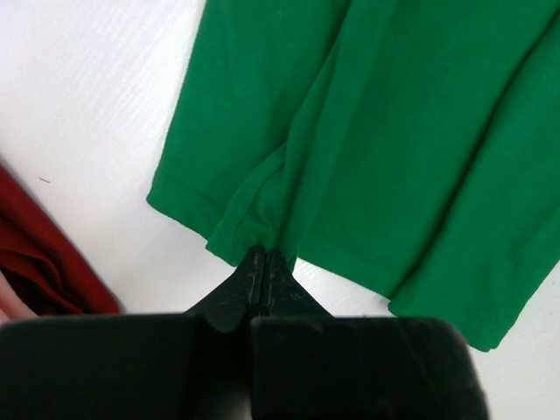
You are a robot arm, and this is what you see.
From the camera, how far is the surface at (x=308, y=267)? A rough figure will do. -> 22 centimetres
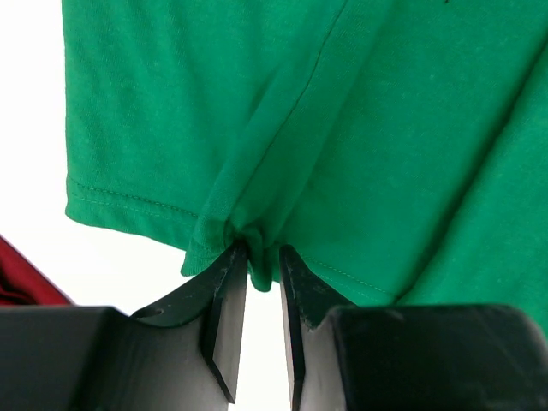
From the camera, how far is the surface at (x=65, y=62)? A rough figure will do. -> 13 centimetres
